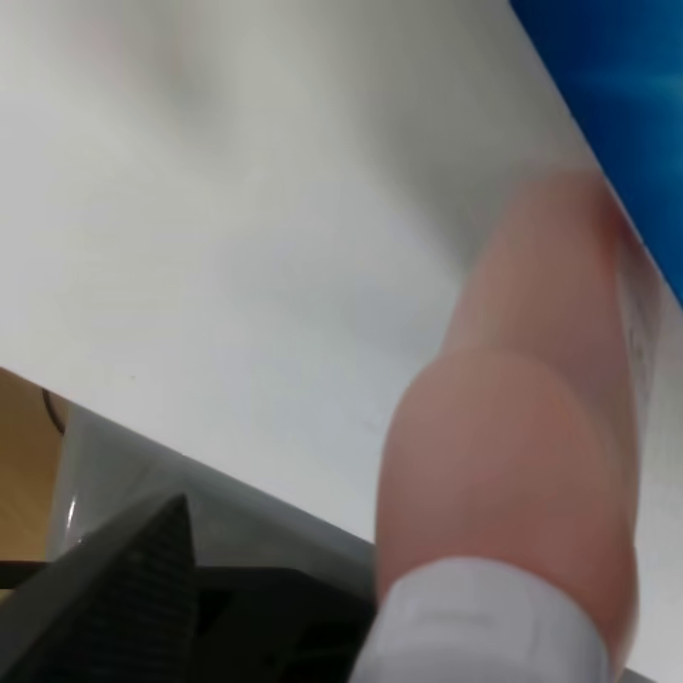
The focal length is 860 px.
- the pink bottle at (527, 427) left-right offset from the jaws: 0.5 cm right
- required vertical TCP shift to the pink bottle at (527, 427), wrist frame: 2.6 cm up
